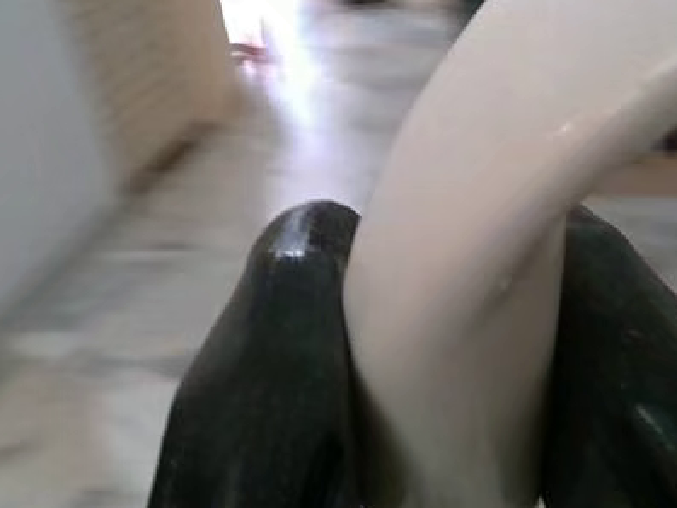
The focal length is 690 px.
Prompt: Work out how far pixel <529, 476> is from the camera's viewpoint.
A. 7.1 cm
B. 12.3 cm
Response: A. 7.1 cm

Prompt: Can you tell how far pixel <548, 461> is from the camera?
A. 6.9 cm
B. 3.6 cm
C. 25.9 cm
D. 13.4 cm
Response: A. 6.9 cm

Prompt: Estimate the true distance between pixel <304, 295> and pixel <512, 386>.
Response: 2.1 cm

